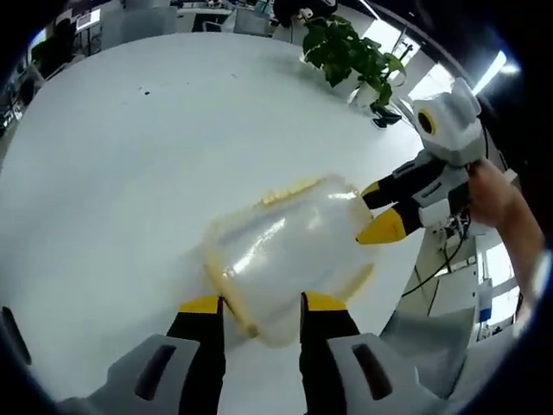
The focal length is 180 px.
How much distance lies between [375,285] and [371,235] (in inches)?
5.86

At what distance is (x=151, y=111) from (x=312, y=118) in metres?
0.33

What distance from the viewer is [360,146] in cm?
40.6

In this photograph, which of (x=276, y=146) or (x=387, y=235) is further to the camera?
(x=276, y=146)

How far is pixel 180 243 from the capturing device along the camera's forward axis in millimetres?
178

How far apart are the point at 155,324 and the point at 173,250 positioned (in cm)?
8.6

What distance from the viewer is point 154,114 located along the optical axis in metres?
0.23

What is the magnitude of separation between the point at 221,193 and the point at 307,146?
0.612 ft

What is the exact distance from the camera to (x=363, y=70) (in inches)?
15.55

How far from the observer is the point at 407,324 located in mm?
213

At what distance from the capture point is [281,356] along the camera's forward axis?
16.0 centimetres

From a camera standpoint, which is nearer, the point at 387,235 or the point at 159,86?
the point at 387,235

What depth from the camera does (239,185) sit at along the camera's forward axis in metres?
0.23

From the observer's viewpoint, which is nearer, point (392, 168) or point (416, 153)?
point (392, 168)

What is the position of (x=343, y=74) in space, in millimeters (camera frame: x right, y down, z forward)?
(229, -435, 441)

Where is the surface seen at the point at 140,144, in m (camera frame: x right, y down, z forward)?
(-0.191, -0.094, 0.202)

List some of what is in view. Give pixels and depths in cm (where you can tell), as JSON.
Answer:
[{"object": "clear plastic container", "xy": [289, 251]}, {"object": "white table", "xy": [130, 173], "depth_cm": 18.2}, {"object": "potted green plant", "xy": [350, 52]}]

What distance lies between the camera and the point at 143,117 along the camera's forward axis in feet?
0.73
